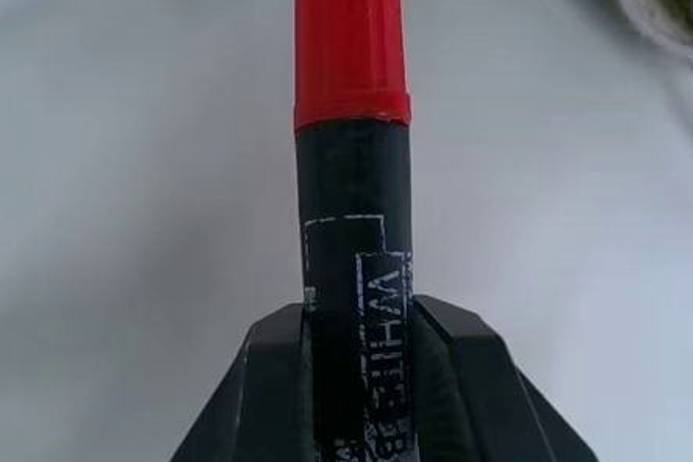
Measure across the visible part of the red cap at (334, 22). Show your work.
Actual span ≈ 1.6 cm
Edges: (295, 25), (403, 19)
Span in pixels = √((403 − 295)² + (25 − 19)²) = 108 px
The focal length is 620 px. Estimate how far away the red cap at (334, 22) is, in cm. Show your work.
Depth = focal length × actual span ÷ span in pixels = 620 × 1.6 ÷ 108 = 9.2 cm
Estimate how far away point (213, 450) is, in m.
0.065
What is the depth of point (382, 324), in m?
0.087
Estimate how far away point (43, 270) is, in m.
0.113
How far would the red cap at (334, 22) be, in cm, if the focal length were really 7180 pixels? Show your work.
Depth = focal length × actual span ÷ span in pixels = 7180 × 1.6 ÷ 108 = 106.4 cm
